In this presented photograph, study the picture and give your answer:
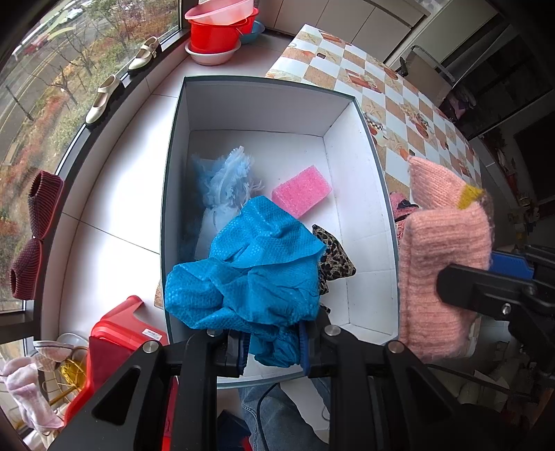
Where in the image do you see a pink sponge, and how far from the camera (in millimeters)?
(301, 190), 249 millimeters

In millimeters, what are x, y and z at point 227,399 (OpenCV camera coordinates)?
(-184, 670, 678)

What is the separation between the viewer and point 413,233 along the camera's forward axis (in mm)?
73

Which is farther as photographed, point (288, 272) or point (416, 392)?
point (288, 272)

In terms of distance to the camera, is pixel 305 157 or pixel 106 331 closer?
pixel 305 157

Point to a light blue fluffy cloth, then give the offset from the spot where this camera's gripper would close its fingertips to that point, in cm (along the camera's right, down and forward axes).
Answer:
(227, 180), offset (-4.4, -9.2, 7.5)

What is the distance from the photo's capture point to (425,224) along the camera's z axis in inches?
2.77

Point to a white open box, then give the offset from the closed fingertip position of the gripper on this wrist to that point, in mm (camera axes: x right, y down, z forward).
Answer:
[360, 194], offset (102, -84, 97)

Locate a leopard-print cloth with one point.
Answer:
(334,256)

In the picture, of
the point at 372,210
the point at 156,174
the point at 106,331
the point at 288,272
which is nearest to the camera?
the point at 288,272

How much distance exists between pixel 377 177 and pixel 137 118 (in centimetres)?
109.0

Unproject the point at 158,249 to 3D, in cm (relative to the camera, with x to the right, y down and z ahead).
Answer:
(-42.7, 4.9, 71.6)

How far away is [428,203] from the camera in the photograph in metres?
0.09

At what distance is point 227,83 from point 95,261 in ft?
2.80

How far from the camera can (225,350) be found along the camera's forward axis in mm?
72

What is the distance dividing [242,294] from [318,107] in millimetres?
251

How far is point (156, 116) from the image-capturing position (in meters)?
0.80

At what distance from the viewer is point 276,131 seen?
281 mm

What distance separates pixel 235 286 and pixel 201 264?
17 millimetres

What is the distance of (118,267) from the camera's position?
2.183 ft

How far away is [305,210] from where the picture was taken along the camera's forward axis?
0.808 feet
